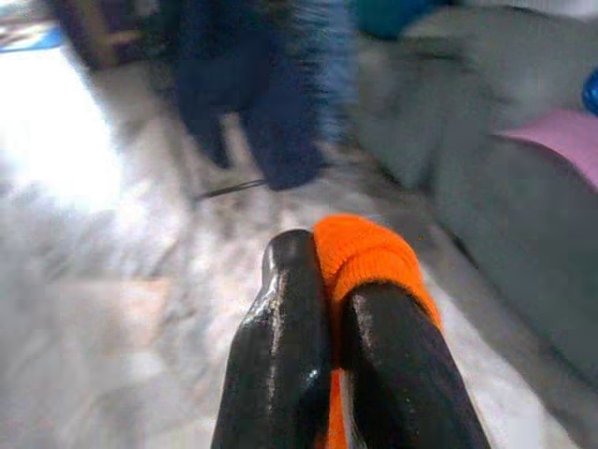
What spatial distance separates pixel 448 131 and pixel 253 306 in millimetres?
953

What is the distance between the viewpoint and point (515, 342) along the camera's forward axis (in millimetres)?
877

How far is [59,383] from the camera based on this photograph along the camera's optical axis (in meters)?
0.82

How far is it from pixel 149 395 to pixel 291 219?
0.59 m

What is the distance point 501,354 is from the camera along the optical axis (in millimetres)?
858

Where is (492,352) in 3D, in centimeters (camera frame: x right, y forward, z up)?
(43.3, 86.0, -29.8)

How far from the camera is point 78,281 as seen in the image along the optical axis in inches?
38.13

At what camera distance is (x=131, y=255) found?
3.390 ft

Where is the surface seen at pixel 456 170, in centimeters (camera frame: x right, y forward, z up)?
(36.9, 91.1, 12.2)

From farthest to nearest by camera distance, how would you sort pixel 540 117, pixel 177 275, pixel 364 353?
pixel 177 275 → pixel 540 117 → pixel 364 353

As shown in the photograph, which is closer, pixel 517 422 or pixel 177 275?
pixel 517 422

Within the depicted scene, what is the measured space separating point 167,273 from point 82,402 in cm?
33.4

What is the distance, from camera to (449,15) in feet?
2.86

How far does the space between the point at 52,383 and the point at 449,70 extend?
1.12 m

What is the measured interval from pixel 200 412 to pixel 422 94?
900 mm

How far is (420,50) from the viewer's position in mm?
905

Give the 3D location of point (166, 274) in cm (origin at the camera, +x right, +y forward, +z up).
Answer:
(-35.5, 98.8, -13.8)

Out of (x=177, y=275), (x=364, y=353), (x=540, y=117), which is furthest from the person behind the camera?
(x=177, y=275)

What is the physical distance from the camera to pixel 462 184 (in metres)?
0.90

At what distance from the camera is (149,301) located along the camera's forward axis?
3.048ft

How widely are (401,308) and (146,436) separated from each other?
0.88m

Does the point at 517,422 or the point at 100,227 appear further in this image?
the point at 100,227

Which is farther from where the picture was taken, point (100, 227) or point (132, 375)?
point (100, 227)
